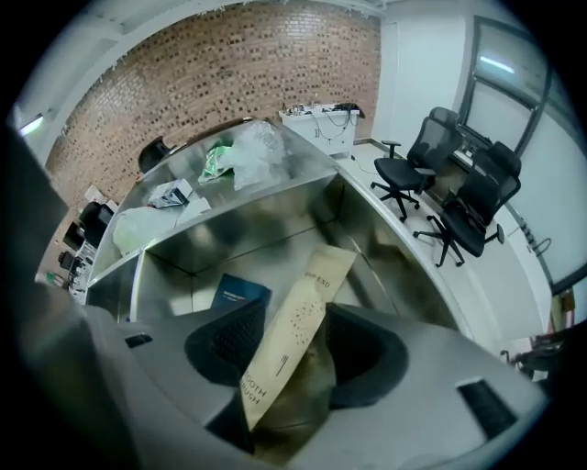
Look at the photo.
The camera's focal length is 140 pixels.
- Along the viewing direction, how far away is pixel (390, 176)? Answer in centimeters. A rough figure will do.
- about 103 cm
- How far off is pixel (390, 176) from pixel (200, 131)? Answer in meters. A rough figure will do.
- about 2.35 m
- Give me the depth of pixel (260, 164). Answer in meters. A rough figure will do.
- about 0.24 m
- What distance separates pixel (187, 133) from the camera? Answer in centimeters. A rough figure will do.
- about 135 cm
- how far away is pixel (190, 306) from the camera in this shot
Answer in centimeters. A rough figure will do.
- about 14 cm
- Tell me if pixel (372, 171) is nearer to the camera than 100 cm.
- nope
